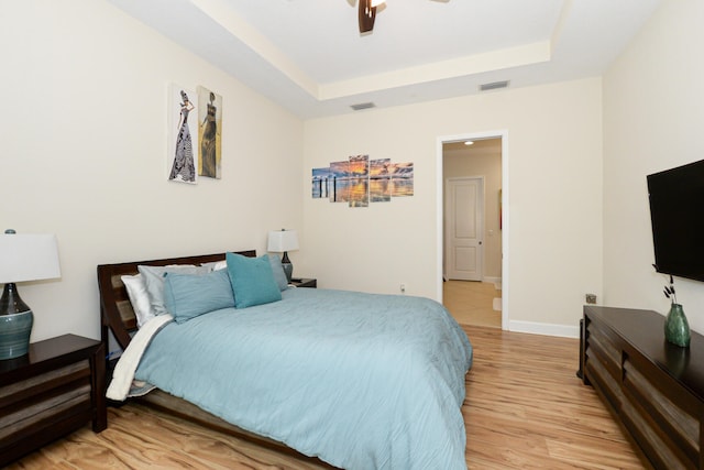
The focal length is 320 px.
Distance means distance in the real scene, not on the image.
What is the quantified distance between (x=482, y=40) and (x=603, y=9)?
38.3 inches

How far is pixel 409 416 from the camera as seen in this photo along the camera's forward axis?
145 cm

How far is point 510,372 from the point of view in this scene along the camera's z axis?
9.10 feet

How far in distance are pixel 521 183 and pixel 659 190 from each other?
173cm

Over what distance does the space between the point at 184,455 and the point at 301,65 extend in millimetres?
3696

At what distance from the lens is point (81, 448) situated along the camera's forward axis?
1846mm

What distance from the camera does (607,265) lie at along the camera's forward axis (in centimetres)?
344

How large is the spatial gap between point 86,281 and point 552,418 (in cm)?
330

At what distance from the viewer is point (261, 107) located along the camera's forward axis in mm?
3988

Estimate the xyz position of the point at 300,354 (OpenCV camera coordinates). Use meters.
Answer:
(-0.27, 0.64, 1.73)

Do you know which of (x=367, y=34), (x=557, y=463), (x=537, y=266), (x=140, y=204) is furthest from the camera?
(x=537, y=266)

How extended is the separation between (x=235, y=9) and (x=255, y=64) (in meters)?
0.55

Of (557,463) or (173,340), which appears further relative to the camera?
(173,340)

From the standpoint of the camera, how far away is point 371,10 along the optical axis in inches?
88.3

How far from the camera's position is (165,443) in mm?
1896

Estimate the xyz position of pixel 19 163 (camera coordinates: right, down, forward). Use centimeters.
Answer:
(-201, -43, 196)

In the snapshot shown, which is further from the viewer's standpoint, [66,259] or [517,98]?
[517,98]

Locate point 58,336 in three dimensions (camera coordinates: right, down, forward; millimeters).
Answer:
(-1913, 660, 2119)

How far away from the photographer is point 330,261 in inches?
189

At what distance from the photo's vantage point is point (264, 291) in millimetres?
2652

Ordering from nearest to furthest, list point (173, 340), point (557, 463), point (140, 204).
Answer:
point (557, 463) → point (173, 340) → point (140, 204)

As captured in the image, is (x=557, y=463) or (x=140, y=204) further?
(x=140, y=204)

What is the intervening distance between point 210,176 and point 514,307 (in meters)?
3.72
